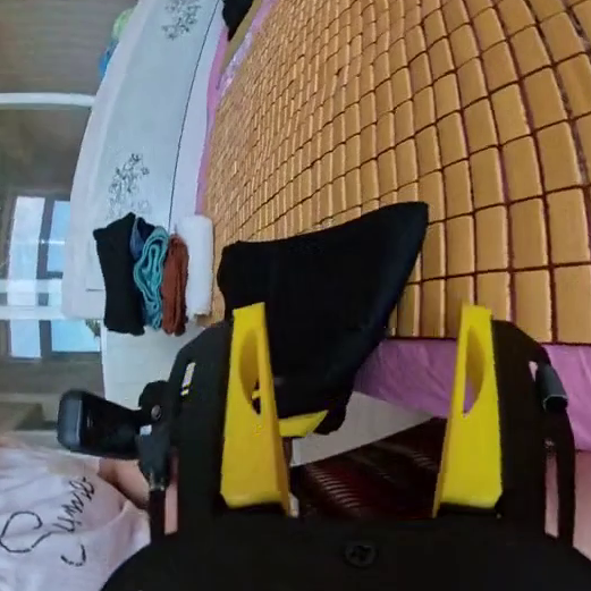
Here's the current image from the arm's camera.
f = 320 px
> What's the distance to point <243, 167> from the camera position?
32.5 in
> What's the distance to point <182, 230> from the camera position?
42.2 in
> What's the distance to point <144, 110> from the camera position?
58.0 in
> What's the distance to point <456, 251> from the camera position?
9.2 in
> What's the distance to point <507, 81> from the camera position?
7.2 in
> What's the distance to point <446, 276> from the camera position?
9.6 in
